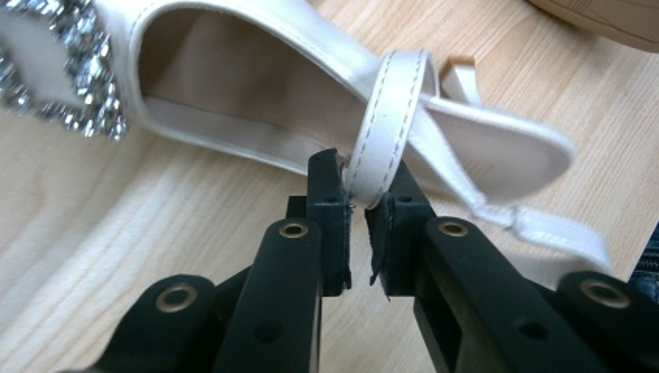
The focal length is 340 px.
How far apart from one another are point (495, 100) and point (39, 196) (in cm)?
22.8

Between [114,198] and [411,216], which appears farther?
[114,198]

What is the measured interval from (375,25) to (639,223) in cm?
18.0

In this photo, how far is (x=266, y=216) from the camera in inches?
6.25

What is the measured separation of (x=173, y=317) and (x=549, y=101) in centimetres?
21.2

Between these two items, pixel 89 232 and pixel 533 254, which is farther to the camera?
pixel 533 254

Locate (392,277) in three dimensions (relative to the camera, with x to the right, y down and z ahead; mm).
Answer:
(16, 24, 89)

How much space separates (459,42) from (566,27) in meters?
0.071

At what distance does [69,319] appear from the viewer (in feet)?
0.464

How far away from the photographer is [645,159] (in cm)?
19.0

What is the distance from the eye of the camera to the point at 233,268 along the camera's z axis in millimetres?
153

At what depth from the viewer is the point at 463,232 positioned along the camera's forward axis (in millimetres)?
77

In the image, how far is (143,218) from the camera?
152mm

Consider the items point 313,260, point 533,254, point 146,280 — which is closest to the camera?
point 313,260

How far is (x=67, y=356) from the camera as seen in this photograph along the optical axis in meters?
0.139

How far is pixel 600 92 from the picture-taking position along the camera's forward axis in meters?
0.194

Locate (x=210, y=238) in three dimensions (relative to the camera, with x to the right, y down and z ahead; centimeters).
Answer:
(-5.4, 2.4, 15.4)
